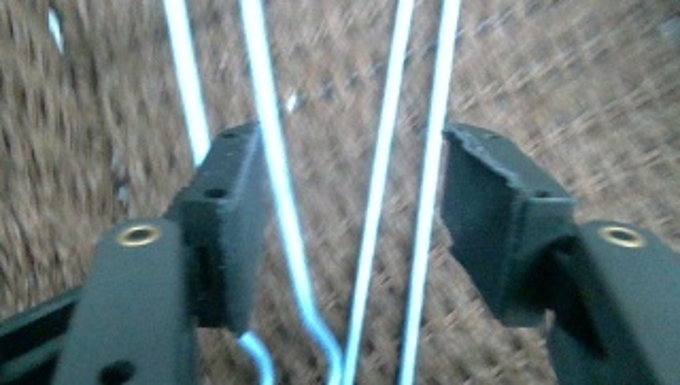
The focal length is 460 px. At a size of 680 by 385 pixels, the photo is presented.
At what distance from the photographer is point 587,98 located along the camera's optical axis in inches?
7.63

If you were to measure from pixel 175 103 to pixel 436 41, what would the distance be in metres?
0.108

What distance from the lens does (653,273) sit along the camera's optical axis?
6.6cm

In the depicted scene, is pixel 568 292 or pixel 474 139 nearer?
pixel 568 292

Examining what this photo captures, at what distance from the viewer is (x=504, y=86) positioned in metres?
0.192

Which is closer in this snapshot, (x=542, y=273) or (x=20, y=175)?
(x=542, y=273)

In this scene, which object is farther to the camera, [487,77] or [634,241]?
[487,77]

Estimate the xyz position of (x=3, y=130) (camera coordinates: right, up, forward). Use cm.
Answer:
(-8.1, 1.5, 10.8)

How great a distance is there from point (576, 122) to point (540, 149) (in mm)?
20

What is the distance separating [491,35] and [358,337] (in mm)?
134

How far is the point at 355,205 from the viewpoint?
0.593ft

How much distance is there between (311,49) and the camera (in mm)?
187

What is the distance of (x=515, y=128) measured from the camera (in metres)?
0.190

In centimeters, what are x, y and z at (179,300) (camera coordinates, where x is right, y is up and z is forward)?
(-2.2, -1.5, 6.1)

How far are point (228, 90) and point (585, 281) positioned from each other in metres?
0.148

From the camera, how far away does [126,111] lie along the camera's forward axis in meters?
0.178

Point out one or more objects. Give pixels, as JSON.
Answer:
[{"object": "hangers", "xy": [379, 179]}]

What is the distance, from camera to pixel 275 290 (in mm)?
175
